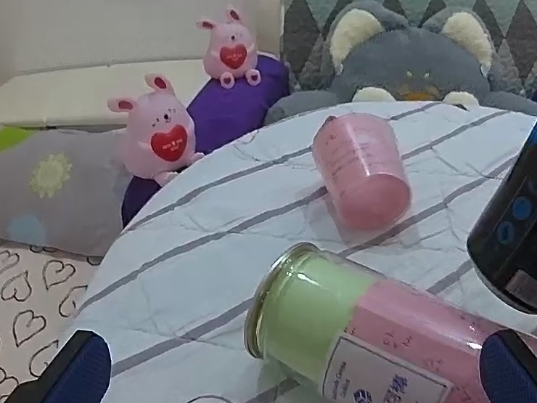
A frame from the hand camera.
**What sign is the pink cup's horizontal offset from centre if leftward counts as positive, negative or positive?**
negative

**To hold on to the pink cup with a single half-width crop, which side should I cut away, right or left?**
left

